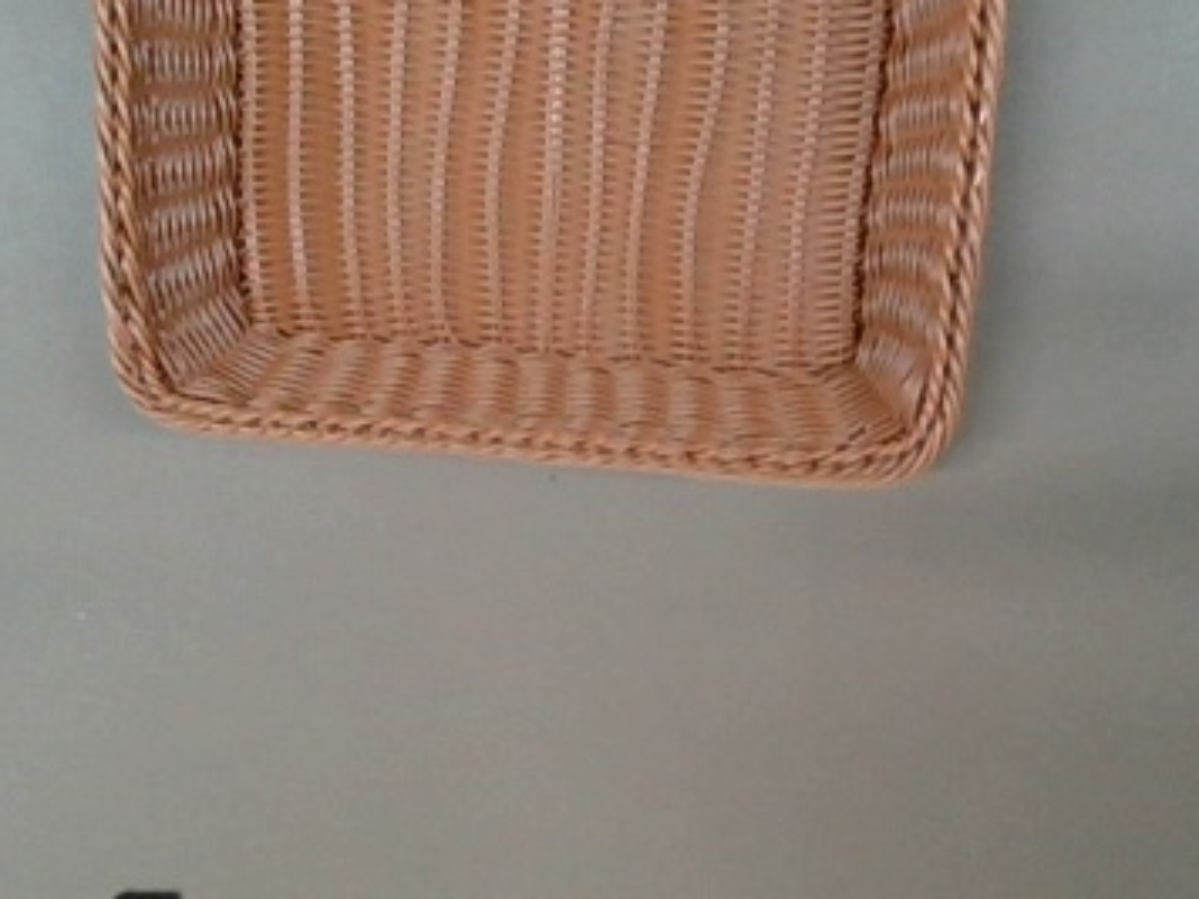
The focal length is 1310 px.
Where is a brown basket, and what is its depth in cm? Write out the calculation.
Location: (550, 132)
Edges: (104, 103), (987, 165)
Apparent size = √((987 − 104)² + (165 − 103)²) = 885 px
True size ≈ 34.1 cm
Depth = focal length × true size / apparent size = 1310 × 34.1 / 885 = 50.5 cm
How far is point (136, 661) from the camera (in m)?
0.624
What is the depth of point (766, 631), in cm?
60.8
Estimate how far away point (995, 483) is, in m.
0.588
